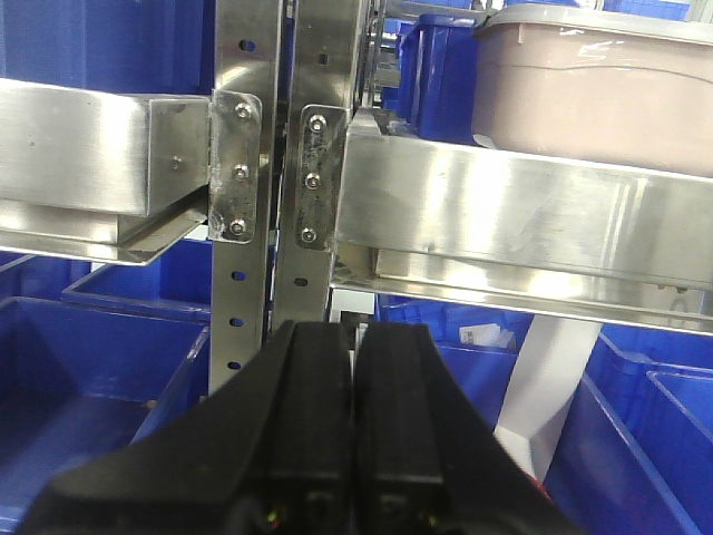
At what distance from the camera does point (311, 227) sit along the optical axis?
1.362 feet

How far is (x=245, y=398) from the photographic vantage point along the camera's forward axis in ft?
0.279

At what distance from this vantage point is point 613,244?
0.344 metres

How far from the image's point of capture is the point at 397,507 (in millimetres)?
68

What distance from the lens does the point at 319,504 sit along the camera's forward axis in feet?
0.232

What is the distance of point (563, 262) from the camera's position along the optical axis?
34.7cm

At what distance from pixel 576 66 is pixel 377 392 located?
1.556 feet

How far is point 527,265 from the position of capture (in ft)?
1.095

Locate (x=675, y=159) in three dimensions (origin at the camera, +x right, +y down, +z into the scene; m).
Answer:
(0.261, -0.065, 0.436)

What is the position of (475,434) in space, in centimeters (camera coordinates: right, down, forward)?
(1.9, 2.7, 7.9)

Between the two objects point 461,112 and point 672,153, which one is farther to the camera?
point 461,112

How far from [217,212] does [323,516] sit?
368mm

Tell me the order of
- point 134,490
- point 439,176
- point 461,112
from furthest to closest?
point 461,112 → point 439,176 → point 134,490

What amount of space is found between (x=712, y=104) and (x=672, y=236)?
201 millimetres

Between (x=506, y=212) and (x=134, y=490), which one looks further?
(x=506, y=212)

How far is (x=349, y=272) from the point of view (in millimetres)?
419

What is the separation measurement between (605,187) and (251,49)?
26.0 cm

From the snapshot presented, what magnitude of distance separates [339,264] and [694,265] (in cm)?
24.3

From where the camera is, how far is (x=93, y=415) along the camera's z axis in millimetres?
1041

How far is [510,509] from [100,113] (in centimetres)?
29.8

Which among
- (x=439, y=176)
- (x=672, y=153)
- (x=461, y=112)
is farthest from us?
(x=461, y=112)

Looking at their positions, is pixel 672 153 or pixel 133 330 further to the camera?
pixel 133 330

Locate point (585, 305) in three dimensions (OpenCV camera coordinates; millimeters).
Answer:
(151, 39, 346)
